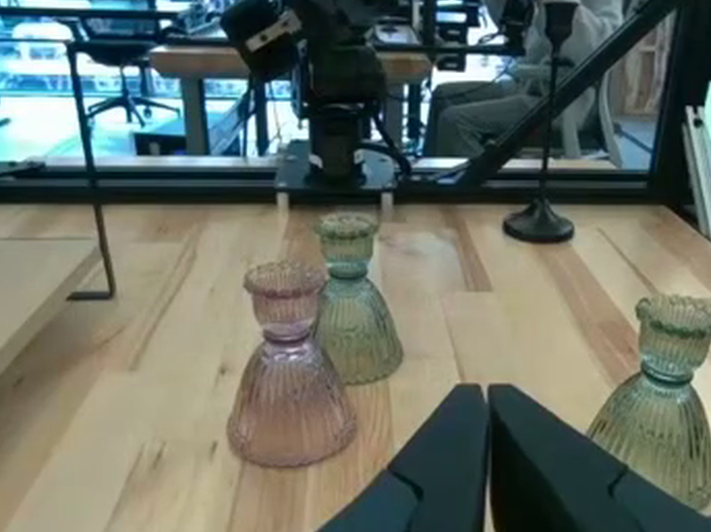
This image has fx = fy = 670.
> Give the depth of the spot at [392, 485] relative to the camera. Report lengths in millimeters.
69 millimeters
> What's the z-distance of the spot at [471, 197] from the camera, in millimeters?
734 millimeters
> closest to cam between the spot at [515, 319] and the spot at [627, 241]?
The spot at [515, 319]
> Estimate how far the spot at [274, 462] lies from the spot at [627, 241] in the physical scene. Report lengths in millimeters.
437 millimeters
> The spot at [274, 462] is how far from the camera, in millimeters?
347 millimeters
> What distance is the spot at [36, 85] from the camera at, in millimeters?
4442 millimeters
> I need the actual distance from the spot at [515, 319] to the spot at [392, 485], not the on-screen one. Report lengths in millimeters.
435 millimeters
